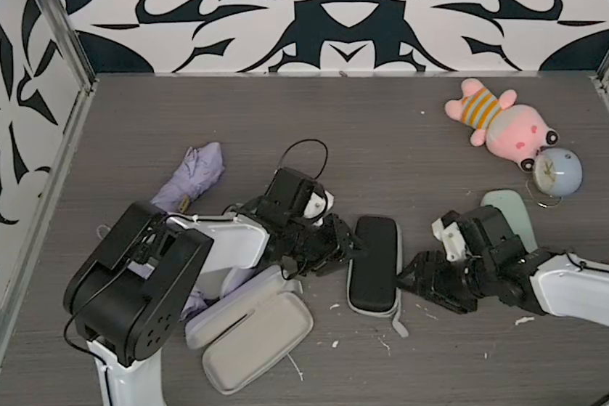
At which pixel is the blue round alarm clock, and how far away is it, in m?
(558, 172), 0.974 m
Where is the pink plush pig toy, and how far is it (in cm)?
(517, 134), 104.8 cm
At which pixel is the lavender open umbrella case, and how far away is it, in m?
(269, 332), 0.858 m
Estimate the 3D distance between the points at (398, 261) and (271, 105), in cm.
49.0
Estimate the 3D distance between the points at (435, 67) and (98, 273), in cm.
93.3
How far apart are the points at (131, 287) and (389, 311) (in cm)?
47.1
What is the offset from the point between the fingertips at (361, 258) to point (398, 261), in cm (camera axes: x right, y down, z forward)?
6.1, 0.4, -0.8
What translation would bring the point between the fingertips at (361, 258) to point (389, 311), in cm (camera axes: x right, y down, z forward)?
4.0, 6.9, -6.5
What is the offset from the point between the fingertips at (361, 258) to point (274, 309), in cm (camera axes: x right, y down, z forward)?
-14.1, 7.2, -4.5
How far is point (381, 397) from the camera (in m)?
0.816
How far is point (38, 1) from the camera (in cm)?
108.4
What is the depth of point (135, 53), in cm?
123.3
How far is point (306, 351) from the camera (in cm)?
84.9
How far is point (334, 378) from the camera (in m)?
0.834
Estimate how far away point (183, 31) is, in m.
1.178
